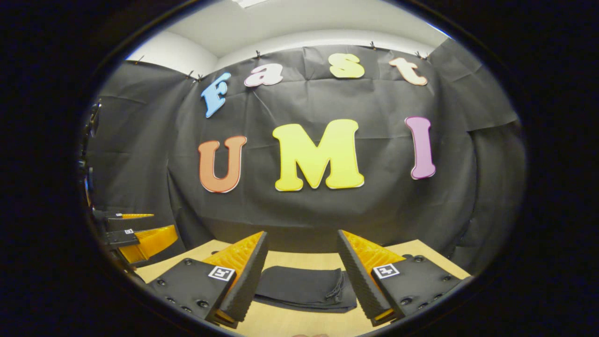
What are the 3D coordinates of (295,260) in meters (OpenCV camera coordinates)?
(-0.022, 0.445, 0.565)

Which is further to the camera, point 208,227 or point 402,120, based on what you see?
point 208,227

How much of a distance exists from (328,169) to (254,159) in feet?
1.032

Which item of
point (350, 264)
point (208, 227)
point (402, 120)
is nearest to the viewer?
point (350, 264)

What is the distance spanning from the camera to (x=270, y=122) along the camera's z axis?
24.39 inches

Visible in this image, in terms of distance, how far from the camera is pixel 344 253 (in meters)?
0.109

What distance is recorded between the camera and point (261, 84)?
2.119 ft

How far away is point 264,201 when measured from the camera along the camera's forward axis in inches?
24.02

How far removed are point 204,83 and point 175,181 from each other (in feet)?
2.466

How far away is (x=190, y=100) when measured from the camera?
67.9 cm

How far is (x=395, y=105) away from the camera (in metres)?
0.532

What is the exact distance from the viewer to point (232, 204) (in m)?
0.640

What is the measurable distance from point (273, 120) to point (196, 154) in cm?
47.7

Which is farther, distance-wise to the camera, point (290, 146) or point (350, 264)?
point (290, 146)

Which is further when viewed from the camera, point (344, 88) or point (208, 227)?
point (208, 227)

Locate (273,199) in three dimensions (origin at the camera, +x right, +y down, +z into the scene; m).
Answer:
(-0.112, 0.126, 0.601)

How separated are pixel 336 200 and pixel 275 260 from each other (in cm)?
41.6

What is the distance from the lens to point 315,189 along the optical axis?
571 millimetres

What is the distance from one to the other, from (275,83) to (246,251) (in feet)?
2.612

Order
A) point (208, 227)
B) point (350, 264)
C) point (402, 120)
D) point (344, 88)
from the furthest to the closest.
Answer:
1. point (208, 227)
2. point (344, 88)
3. point (402, 120)
4. point (350, 264)

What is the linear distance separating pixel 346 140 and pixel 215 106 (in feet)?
2.362

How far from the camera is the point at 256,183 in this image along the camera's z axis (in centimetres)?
62.2

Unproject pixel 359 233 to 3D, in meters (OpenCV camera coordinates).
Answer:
(0.248, 0.289, 0.548)
